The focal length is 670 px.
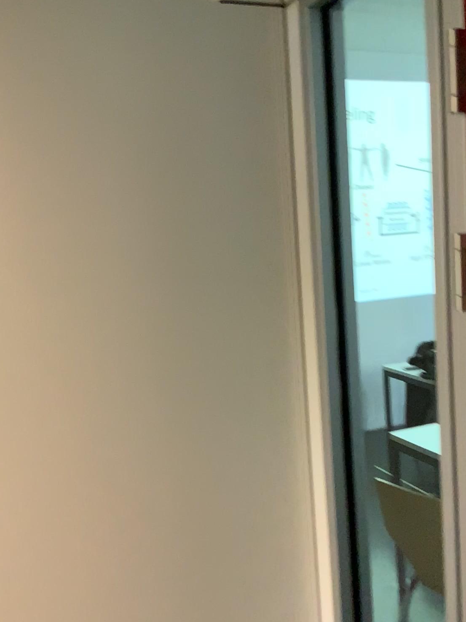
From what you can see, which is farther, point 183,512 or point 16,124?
point 183,512

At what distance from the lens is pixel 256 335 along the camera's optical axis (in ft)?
5.10

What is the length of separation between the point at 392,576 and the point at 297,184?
1004 mm

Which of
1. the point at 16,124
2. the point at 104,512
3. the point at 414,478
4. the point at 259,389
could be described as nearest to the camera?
the point at 16,124

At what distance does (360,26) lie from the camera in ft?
5.28

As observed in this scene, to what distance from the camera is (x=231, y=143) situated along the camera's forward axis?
1.50 meters

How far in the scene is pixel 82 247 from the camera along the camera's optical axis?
140 centimetres

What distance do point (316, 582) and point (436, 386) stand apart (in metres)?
0.77

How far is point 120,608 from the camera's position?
58.4 inches

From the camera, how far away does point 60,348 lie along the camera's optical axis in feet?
4.59

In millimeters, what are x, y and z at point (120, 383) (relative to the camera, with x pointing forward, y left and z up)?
(1447, 240, -155)

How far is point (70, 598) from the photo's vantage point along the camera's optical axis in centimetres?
145

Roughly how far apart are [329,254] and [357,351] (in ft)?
0.78

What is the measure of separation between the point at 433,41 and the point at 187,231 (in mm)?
653

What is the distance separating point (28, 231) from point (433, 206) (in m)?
0.79

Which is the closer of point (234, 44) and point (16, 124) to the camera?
point (16, 124)

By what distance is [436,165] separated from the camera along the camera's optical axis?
1.06 metres

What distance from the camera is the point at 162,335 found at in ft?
4.82

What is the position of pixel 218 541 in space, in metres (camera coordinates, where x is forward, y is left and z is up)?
(1.56, 0.03, -0.53)

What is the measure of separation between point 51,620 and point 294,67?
1.32m

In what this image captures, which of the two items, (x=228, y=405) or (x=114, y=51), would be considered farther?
(x=228, y=405)

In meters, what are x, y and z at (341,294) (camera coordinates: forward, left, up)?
(1.52, -0.25, 0.04)

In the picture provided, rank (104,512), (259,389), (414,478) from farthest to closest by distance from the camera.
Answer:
(414,478)
(259,389)
(104,512)
